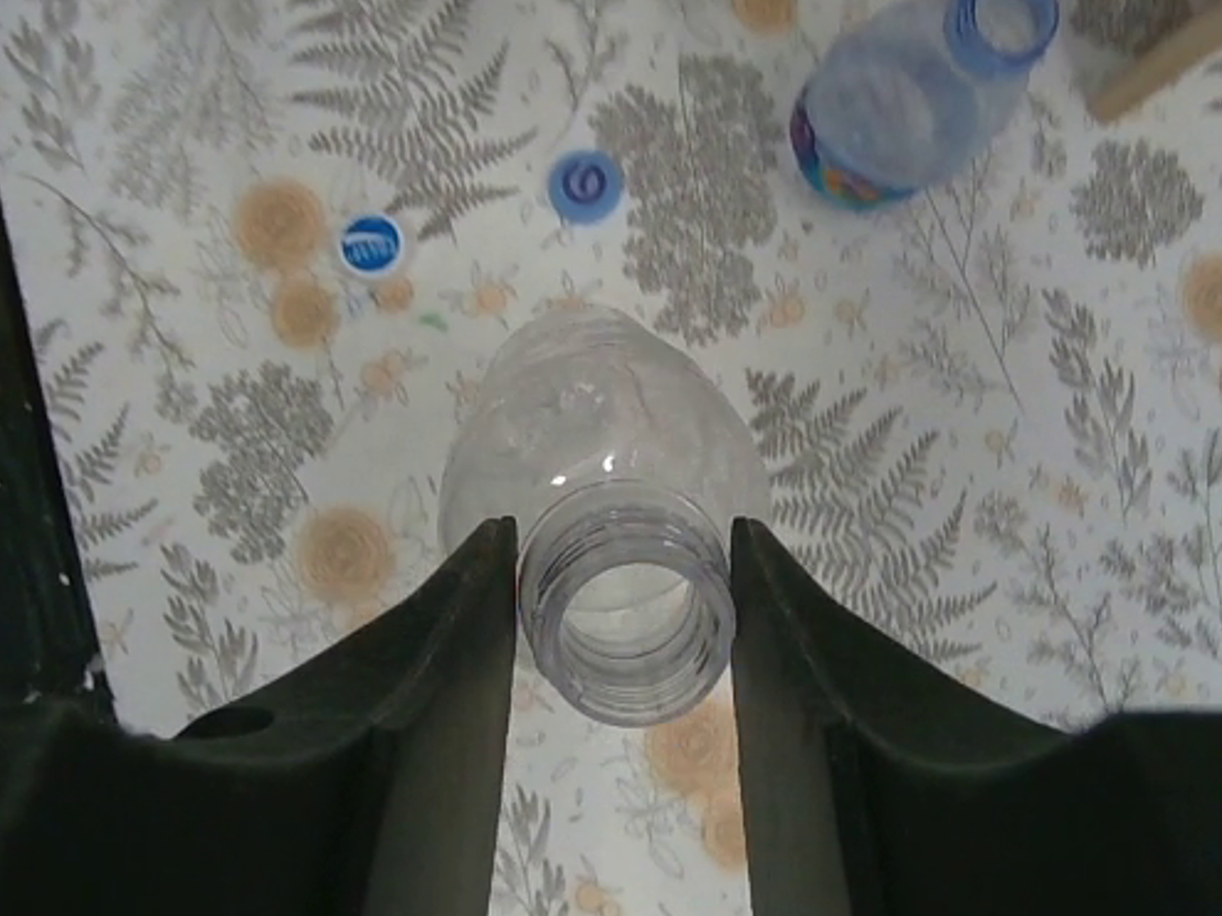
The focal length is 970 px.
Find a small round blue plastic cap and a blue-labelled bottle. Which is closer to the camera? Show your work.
Small round blue plastic cap: at (588, 179), depth ≈ 42.1 cm
Blue-labelled bottle: at (912, 92), depth ≈ 31.5 cm
Depths: 31.5 < 42.1
Answer: blue-labelled bottle
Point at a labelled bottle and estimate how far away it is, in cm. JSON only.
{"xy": [598, 438], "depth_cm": 16.5}
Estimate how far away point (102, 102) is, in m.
0.422
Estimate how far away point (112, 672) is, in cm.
40.6
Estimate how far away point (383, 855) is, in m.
0.065
